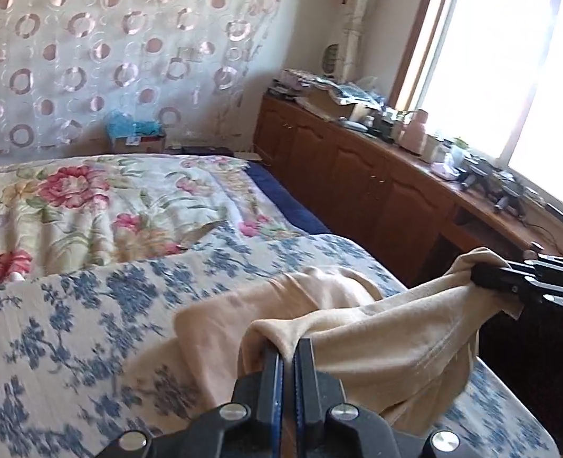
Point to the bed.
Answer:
(3, 363)

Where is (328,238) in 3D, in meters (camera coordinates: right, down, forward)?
(0.070, 0.014, 0.476)

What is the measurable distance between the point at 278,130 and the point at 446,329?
1990mm

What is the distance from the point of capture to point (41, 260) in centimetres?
60.7

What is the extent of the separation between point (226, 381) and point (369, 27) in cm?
221.2

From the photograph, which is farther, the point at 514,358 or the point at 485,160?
the point at 485,160

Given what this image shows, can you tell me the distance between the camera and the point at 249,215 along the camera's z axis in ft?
3.46

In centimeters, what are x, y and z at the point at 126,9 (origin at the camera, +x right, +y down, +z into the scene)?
(-83.5, -121.8, 132.1)

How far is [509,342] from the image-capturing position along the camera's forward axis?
0.63 meters

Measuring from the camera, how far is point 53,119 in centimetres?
141.3

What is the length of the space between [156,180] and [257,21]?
1.34m

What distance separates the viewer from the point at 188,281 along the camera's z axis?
1.063ft

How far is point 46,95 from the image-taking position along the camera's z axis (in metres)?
1.32

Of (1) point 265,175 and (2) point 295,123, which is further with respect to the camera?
(2) point 295,123

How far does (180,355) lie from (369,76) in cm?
204.8

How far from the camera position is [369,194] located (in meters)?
1.51

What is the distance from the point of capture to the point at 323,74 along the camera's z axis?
2173mm

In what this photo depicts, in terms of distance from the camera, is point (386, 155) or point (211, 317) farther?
point (386, 155)
